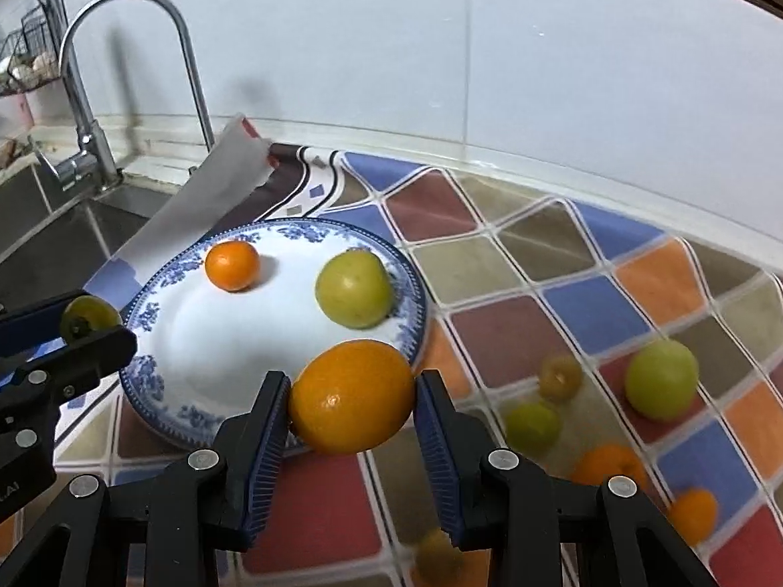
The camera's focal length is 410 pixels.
Suppose a depth-based mist overlay is applied to the picture. Which of the large yellow-green fruit near (355, 294) or the orange fruit near (351, 397) would be hidden less by the mist?
a: the orange fruit
b: the large yellow-green fruit
Answer:
a
Measuring distance in pixels from the image's bottom edge, which of the large yellow-green fruit near (355, 294) or the orange fruit near (351, 397) is farther?
a: the orange fruit
b: the large yellow-green fruit
Answer:
b
For the orange fruit near (351, 397) and the large yellow-green fruit near (355, 294) to be equally far from the camera by moving only the orange fruit near (351, 397), should the orange fruit near (351, 397) go toward the camera or away from the camera?
a: away from the camera
b: toward the camera
Answer:
a
If you scatter-plot the objects' pixel coordinates on matplotlib's default y-up axes without inverting them, which of the orange fruit near (351, 397) or the large yellow-green fruit near (355, 294) is plotted lower?
a: the orange fruit
b: the large yellow-green fruit
Answer:
b
